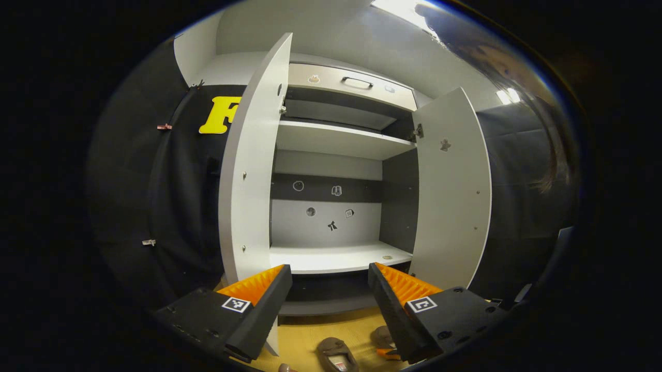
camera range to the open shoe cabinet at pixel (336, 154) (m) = 0.730
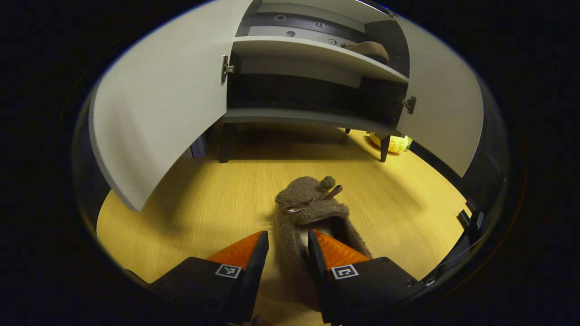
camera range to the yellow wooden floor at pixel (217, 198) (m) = 0.215
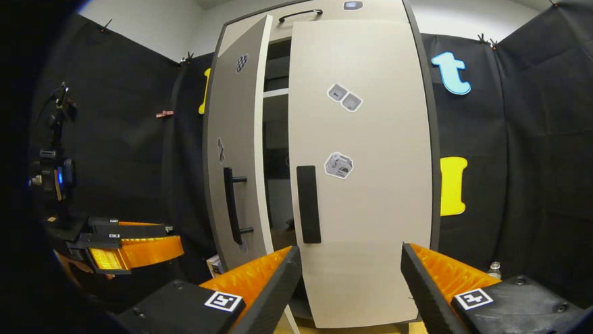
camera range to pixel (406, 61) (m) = 0.333
